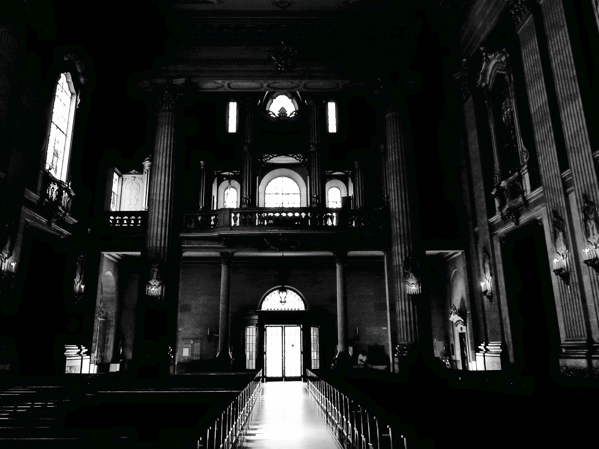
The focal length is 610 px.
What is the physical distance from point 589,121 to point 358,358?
11.6 metres

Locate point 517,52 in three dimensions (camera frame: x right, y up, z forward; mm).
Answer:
(4962, 3948, 13597)

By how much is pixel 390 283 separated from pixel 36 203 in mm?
9530

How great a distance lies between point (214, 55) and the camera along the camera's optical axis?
1845 centimetres

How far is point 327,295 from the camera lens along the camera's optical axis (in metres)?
21.3

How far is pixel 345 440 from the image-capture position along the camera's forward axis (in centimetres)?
742

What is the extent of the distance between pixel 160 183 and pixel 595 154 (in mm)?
11522

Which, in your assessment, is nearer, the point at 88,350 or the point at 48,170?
the point at 48,170

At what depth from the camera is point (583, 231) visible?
10755 mm

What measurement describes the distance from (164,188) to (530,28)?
10.5 meters

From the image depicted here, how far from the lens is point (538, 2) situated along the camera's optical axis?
1209cm

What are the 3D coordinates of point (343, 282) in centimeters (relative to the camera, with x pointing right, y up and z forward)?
(128, -163, 1839)

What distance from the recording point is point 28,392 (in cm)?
941

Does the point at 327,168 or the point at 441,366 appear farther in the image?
the point at 327,168

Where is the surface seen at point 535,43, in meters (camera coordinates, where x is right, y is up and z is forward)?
(4.84, 3.74, 12.23)

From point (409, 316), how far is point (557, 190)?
20.2 ft

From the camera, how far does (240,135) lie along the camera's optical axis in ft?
66.8

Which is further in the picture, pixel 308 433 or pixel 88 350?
pixel 88 350

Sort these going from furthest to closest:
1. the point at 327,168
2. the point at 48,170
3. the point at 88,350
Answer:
1. the point at 327,168
2. the point at 88,350
3. the point at 48,170

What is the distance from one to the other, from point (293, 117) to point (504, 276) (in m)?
9.18

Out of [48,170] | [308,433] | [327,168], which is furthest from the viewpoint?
[327,168]

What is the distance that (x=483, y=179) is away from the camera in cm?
1598

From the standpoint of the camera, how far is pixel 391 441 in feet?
15.1
